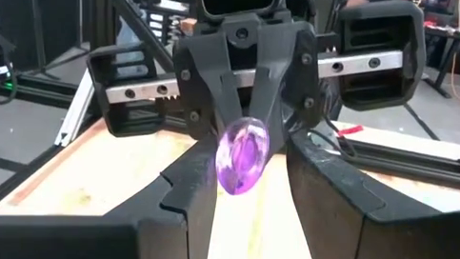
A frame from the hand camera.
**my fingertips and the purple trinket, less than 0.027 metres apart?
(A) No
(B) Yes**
B

